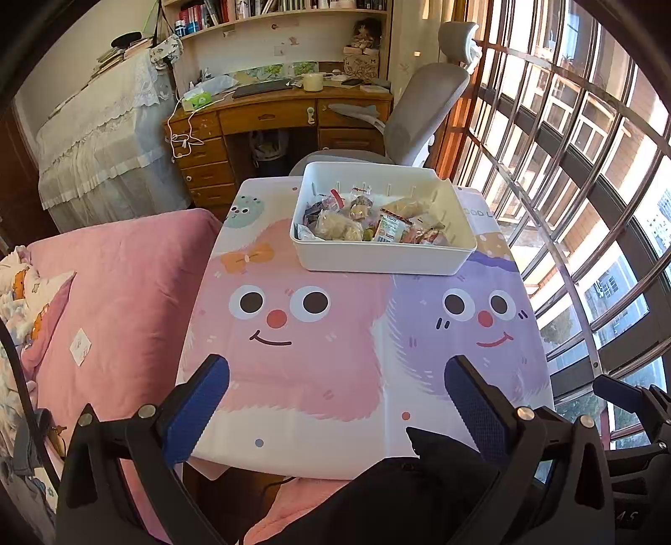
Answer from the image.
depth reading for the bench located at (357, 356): 0.376 metres
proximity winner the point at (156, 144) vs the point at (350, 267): the point at (350, 267)
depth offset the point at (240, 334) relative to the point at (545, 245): -0.065 metres
